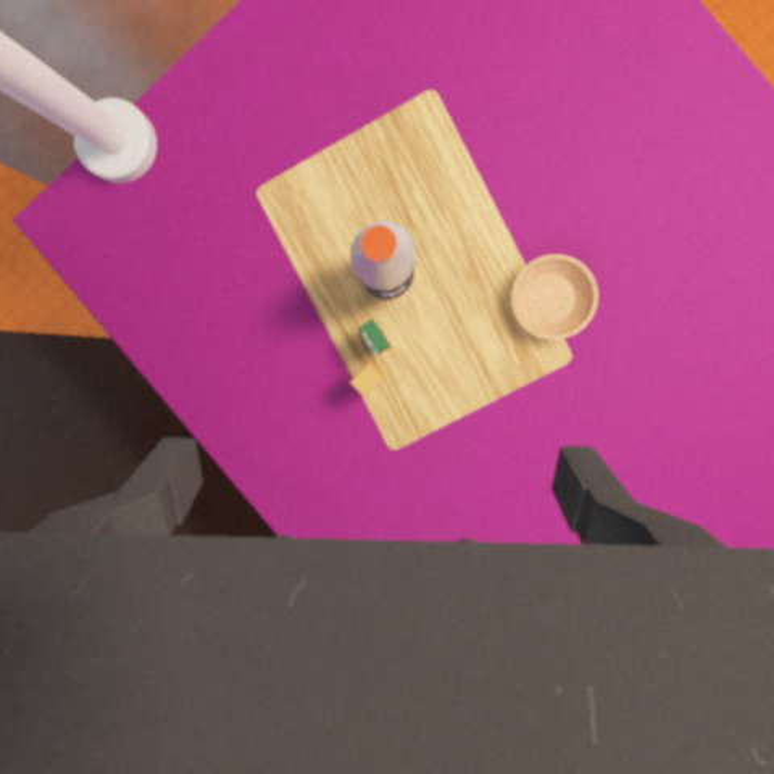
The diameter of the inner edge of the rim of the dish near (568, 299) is 84 mm.
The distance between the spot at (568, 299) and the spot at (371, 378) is 242 mm.
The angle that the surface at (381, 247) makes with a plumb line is 89°.
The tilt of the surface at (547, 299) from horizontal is 0°.
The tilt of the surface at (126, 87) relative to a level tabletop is 90°.
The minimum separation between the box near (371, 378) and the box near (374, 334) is 10 mm.
